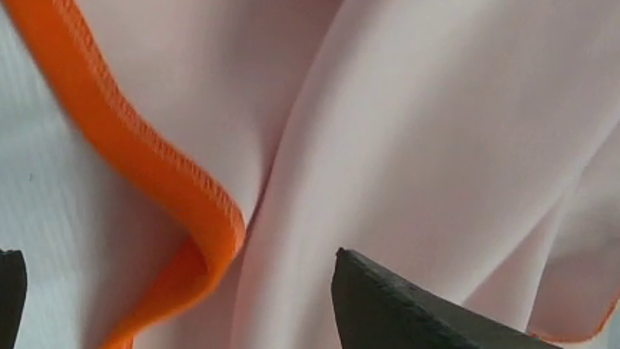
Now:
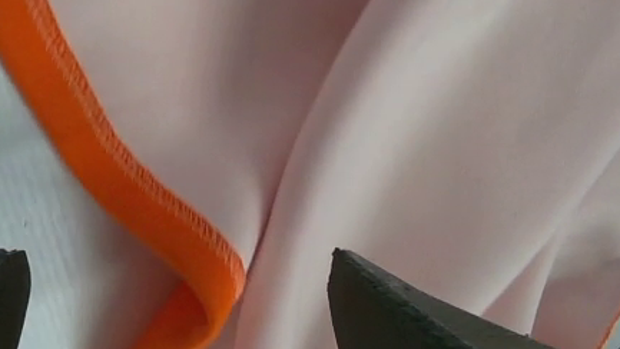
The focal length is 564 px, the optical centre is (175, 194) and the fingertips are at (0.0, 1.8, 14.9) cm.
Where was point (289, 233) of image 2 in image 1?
[289, 191]
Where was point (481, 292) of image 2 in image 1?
[487, 256]
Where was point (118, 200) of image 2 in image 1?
[121, 154]
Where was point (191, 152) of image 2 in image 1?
[194, 110]
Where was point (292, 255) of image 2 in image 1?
[292, 210]
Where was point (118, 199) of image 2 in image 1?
[121, 152]
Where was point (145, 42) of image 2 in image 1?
[149, 2]
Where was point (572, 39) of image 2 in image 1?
[572, 8]
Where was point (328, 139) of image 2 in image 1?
[326, 94]
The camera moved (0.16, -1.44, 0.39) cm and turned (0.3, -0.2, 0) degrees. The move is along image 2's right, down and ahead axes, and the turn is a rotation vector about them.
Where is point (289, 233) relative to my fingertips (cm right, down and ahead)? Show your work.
In image 1: (289, 191)
Lens distortion: small
Corrected for the turn = (289, 191) rotated by (-0.3, 0.2, 0) degrees = (291, 194)
Parallax in y = 194 - 233 = -39 px
Pixels from centre = 194 - 194 = 0 px
Depth = (focal length · move down - pixels from centre · move ahead) / parallax = (564 · (-1.44) - 0 · 0.39) / (-39) = (-812.16 - 0) / (-39) = -812.16 / (-39) = 20.8 cm
Right of the camera = (x - centre x) · depth / focal length = (289 - 175) · 20.8 / 564 = 4.2 cm
Down from the camera = (y - centre y) · depth / focal length = (233 - 194) · 20.8 / 564 = 1.4 cm
Offset = (right, down, depth) - fingertips = (4.2, 1.4, 20.8) - (0.0, 1.8, 14.9) = (4.2, -0.4, 5.9) cm
Between the fingers? no
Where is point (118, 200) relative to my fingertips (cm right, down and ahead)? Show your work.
In image 1: (121, 154)
Lens distortion: small
Corrected for the turn = (121, 154) rotated by (-0.3, 0.2, 0) degrees = (123, 157)
Parallax in y = 157 - 200 = -43 px
Pixels from centre = 157 - 194 = -37 px
Depth = (focal length · move down - pixels from centre · move ahead) / parallax = (564 · (-1.44) - (-37) · 0.39) / (-43) = (-812.16 - (-14.43)) / (-43) = -797.73 / (-43) = 18.6 cm
Right of the camera = (x - centre x) · depth / focal length = (118 - 175) · 18.6 / 564 = -1.9 cm
Down from the camera = (y - centre y) · depth / focal length = (200 - 194) · 18.6 / 564 = 0.2 cm
Offset = (right, down, depth) - fingertips = (-1.9, 0.2, 18.6) - (0.0, 1.8, 14.9) = (-1.9, -1.6, 3.7) cm
Between the fingers? no
